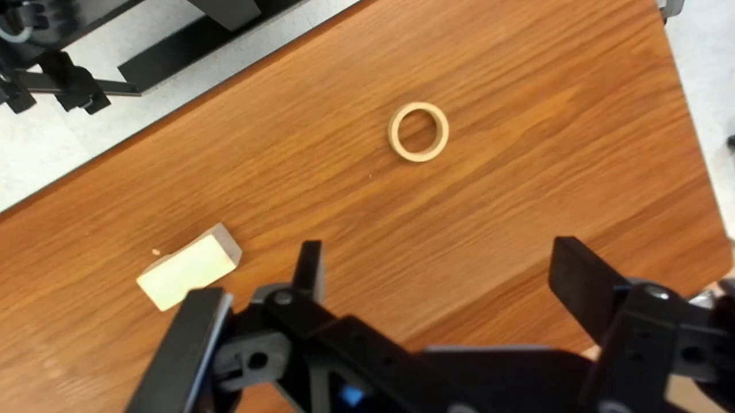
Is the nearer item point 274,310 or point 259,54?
point 274,310

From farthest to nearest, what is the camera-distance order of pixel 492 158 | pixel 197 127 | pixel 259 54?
pixel 259 54, pixel 492 158, pixel 197 127

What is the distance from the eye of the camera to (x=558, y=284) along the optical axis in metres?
0.156

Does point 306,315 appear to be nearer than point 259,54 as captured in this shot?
Yes

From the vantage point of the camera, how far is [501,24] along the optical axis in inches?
11.60

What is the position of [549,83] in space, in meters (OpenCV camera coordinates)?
(0.131, -0.091, 0.307)

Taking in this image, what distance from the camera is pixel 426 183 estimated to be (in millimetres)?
316

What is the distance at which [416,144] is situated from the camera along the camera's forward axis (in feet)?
1.015

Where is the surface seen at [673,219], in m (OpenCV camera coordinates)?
(0.248, 0.010, 0.343)

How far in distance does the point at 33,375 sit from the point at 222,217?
18.8cm

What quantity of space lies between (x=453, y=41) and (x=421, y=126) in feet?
0.204

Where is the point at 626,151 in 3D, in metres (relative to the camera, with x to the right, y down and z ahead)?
(0.198, -0.044, 0.324)

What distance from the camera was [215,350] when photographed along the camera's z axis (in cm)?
9.4

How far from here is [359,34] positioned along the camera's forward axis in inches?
11.28

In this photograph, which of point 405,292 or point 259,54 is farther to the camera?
point 259,54

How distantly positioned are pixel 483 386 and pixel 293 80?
0.252 m

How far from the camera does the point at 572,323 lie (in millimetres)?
356

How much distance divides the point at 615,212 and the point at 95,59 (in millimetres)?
1046

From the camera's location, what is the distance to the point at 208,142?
0.967ft

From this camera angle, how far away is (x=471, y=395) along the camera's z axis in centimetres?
7.4

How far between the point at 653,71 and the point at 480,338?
24.4 centimetres

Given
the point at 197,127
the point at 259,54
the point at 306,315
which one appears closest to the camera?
the point at 306,315

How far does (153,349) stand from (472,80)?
31.4cm
